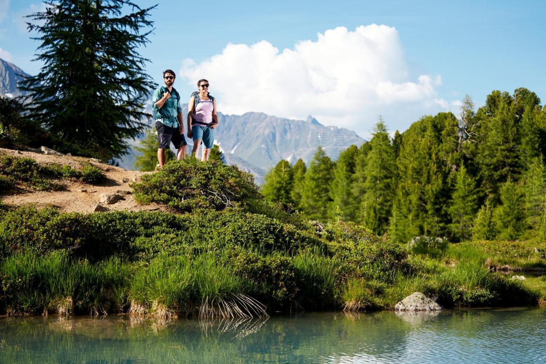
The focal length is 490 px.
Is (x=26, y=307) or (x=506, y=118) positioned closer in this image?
(x=26, y=307)

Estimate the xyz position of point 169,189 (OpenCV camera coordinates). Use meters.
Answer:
(-2.52, 0.19, 12.08)

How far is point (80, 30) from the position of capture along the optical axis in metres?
19.8

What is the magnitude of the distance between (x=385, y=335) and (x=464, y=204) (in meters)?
36.3

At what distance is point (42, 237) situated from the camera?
27.0 ft

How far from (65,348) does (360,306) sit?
494cm

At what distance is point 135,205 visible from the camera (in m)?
11.7

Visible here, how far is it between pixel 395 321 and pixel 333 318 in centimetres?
94

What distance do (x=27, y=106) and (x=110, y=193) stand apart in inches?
415

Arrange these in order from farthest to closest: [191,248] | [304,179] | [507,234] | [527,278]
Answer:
[304,179] > [507,234] > [527,278] > [191,248]

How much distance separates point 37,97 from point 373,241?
14.7m

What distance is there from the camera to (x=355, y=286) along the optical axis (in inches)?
349

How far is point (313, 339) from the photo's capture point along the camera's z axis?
622cm

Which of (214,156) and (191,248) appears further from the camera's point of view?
(214,156)

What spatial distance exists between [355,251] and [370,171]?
42.6 meters

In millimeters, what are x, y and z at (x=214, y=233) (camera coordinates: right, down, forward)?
(-1142, 1005, 9633)

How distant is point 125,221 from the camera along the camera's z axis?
9789mm

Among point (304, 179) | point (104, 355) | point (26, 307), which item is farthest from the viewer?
point (304, 179)

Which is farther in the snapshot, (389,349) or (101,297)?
(101,297)

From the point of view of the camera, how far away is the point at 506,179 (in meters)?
45.2

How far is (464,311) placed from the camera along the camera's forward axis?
351 inches

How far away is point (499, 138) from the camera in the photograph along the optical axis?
145ft

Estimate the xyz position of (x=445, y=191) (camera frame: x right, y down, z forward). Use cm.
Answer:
(1456, 83, 4175)
